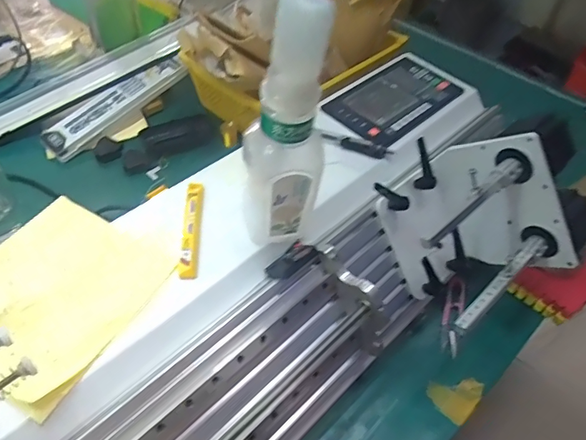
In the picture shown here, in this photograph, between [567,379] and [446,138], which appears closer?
[446,138]

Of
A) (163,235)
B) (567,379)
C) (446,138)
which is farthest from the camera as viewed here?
(567,379)

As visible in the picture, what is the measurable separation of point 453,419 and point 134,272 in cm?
33.6

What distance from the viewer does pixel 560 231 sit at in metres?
0.447

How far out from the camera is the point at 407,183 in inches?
19.94

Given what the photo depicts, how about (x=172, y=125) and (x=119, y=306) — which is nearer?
(x=119, y=306)

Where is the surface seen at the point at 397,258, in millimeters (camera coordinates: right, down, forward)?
(107, 40, 494)

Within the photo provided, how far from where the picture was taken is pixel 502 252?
0.512 metres

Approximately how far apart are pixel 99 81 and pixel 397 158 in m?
0.517

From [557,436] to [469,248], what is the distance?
3.990 feet

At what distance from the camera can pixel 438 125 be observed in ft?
2.376

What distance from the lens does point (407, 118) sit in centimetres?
54.7

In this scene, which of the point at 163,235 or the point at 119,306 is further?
the point at 163,235

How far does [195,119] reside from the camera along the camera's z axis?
26.92 inches

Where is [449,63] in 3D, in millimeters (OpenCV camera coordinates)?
(338, -338, 1035)

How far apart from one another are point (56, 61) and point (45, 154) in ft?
0.798

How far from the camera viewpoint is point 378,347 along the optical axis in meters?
0.455

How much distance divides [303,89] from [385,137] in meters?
0.229

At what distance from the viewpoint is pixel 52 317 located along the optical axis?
0.363 meters

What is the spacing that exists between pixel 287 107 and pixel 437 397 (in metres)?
0.335

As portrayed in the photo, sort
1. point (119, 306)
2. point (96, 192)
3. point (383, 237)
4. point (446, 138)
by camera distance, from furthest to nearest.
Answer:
point (446, 138)
point (96, 192)
point (383, 237)
point (119, 306)

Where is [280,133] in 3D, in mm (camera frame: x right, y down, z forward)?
(-9, -61, 340)

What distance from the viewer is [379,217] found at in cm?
47.9
